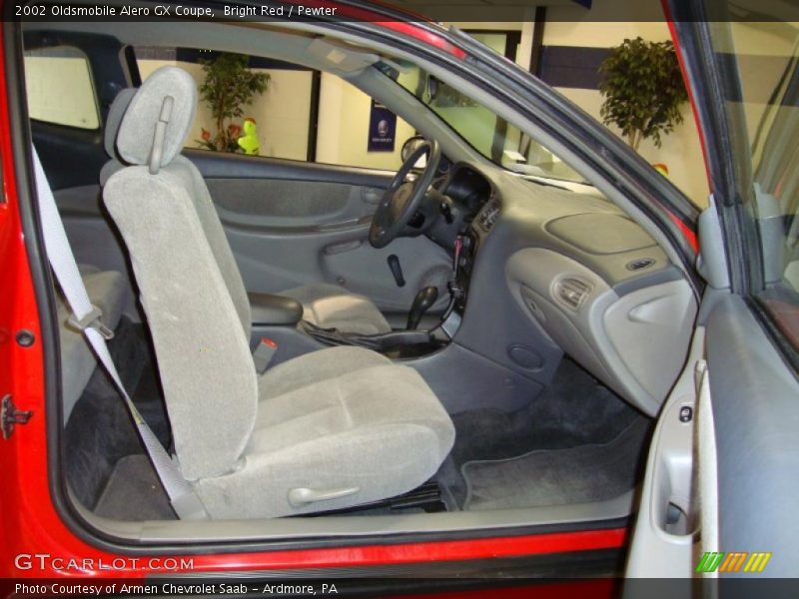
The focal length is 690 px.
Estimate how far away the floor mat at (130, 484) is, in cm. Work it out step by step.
Opposite edges: (93, 513), (174, 513)
Physical size ≈ 20.3 cm
Size in pixels = 174 - 93 = 81 px
Distance from the camera = focal length * physical size / size in pixels = 690 * 20.3 / 81 = 172.9 cm
